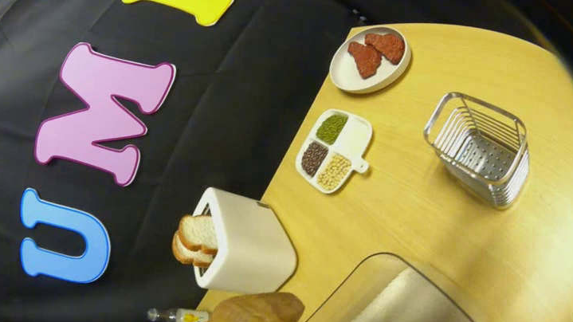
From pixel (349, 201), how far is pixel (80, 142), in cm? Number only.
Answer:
61.2
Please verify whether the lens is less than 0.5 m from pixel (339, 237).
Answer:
yes
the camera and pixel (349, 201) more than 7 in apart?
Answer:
yes
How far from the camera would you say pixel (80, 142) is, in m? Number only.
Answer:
0.478
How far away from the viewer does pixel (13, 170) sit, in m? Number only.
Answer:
0.384
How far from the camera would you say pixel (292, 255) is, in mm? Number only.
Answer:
426
